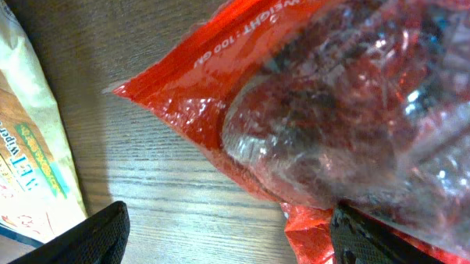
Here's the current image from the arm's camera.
Determine the axial distance between the fingertips and the packet seen at (x=32, y=205). In cm, please. A rough figure will do.
=> approximately 4 cm
The gripper needs to line up with the packet seen at (x=32, y=205); what side-to-side move does that take? In cm, please. A rough figure will do.
=> left by 12 cm
